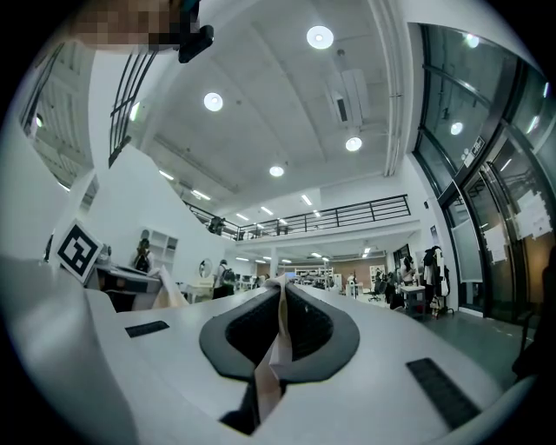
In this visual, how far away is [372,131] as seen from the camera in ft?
10.940

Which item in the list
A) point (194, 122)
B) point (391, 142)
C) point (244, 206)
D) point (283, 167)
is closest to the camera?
point (391, 142)

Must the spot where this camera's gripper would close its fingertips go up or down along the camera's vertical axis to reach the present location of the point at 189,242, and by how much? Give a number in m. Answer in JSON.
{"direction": "down", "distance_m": 0.511}

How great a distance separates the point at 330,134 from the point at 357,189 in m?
2.317

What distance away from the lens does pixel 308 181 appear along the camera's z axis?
5.466m

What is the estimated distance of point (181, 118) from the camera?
10.698 feet

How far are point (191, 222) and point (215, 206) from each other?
5536 mm

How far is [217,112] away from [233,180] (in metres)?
3.499

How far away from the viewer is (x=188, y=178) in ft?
19.804

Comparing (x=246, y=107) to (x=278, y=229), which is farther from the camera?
(x=278, y=229)

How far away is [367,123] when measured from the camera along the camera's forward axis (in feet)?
10.460

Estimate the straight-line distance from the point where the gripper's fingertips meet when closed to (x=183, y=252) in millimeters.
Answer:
4034

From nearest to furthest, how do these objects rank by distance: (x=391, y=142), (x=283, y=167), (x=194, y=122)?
(x=391, y=142) → (x=194, y=122) → (x=283, y=167)

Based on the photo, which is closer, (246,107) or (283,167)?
(246,107)

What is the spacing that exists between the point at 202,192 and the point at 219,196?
105.5 cm

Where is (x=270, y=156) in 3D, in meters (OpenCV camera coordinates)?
(-0.624, -2.808, 5.226)

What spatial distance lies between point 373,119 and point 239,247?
7439 mm

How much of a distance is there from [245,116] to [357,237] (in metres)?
5.471

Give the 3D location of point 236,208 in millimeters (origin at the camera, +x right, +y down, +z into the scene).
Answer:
(-2782, -792, 7243)

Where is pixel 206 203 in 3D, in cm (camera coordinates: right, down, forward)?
(-535.3, -123.1, 808.1)

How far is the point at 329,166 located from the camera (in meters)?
5.151

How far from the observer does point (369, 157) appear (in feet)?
14.380

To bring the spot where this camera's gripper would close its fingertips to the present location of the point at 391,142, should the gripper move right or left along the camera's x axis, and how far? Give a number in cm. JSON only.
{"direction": "right", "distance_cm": 316.3}

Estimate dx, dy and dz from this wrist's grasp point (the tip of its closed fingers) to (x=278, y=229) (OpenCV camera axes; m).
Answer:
(-0.304, 0.270, 5.852)

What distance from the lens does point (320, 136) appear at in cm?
439.7

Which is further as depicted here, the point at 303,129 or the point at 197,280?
the point at 303,129

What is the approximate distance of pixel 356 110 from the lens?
8.697ft
